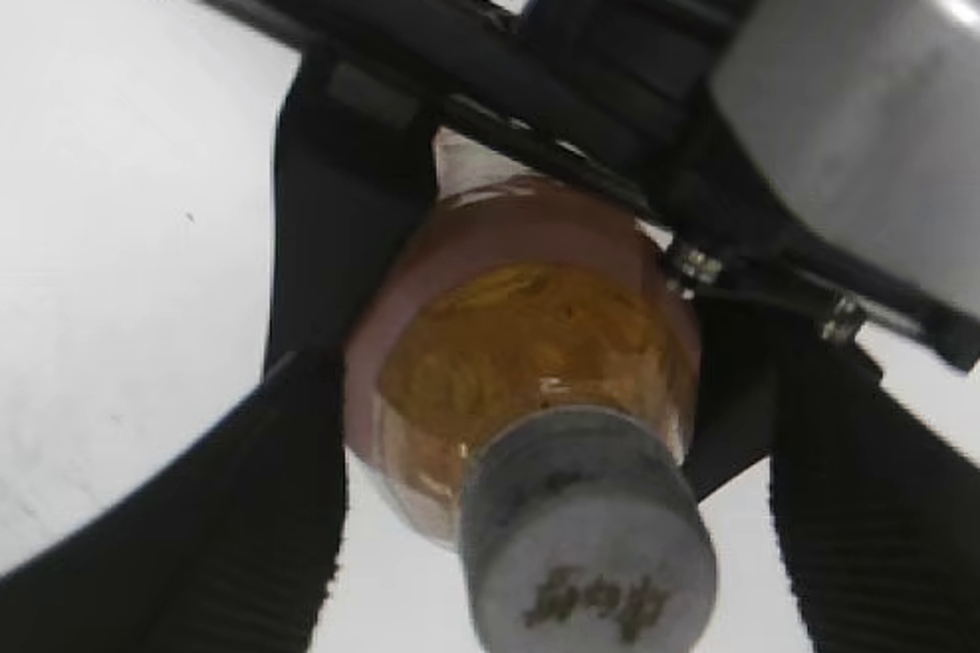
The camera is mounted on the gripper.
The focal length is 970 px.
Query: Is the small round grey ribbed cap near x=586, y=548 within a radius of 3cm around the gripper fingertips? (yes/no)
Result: yes
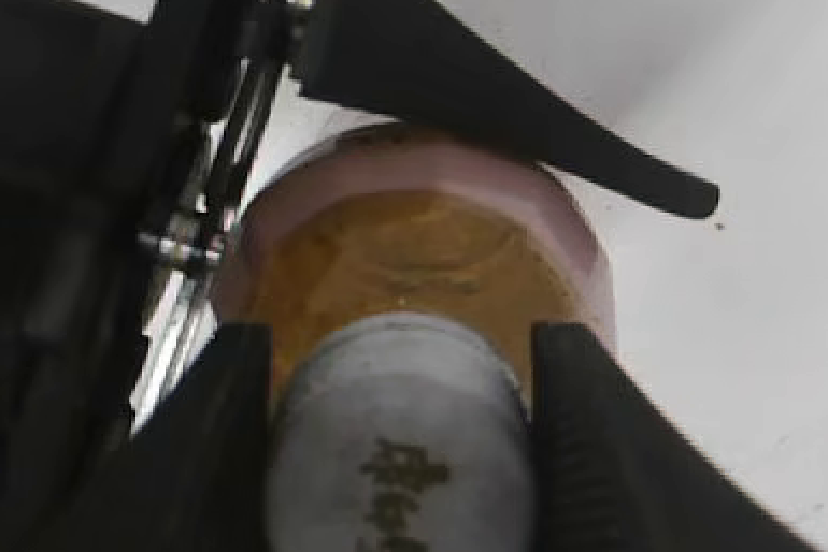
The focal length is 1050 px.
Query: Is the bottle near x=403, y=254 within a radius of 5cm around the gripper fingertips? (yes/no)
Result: yes
